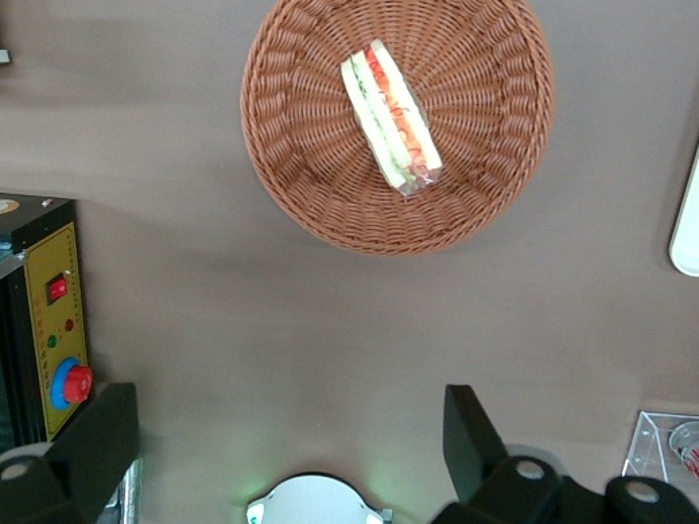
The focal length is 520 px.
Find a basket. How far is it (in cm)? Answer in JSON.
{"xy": [291, 151], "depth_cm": 54.7}
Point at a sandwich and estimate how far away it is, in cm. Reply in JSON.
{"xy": [393, 119], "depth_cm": 45.0}
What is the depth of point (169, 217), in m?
0.599
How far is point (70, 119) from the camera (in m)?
0.569
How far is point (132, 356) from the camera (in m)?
0.663
